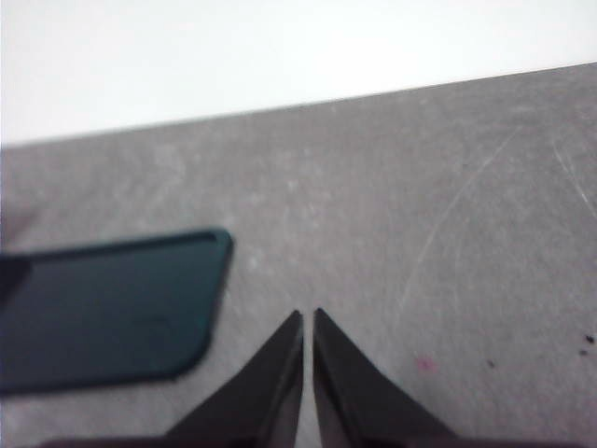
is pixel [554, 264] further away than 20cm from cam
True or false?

True.

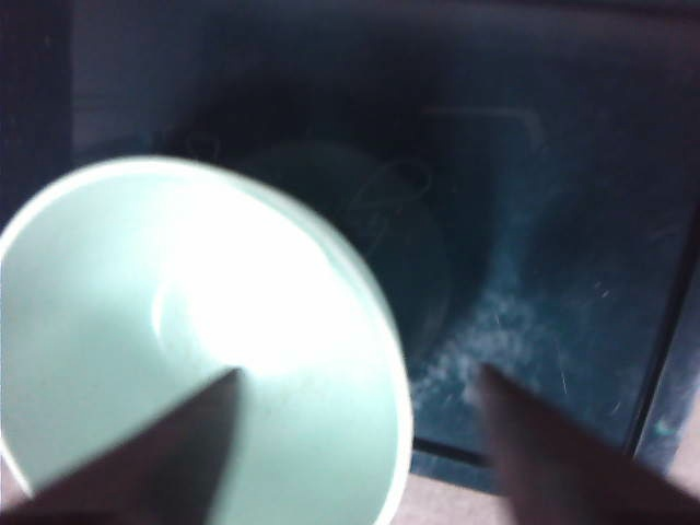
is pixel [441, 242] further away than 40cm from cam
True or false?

False.

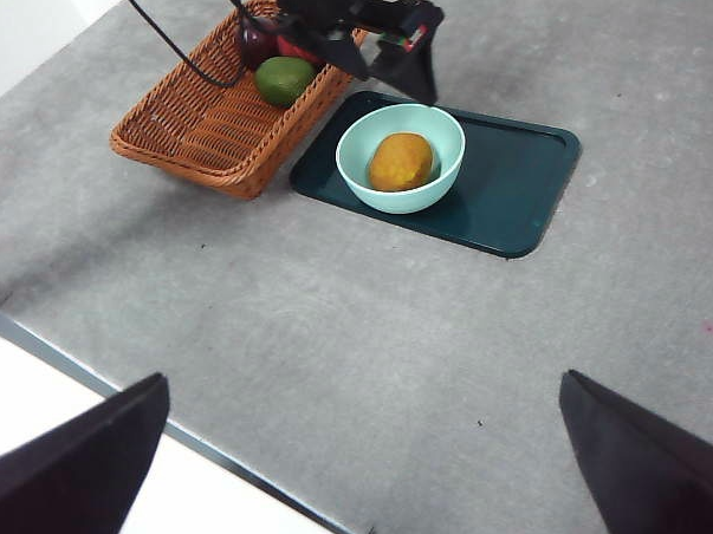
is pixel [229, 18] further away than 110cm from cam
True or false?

False.

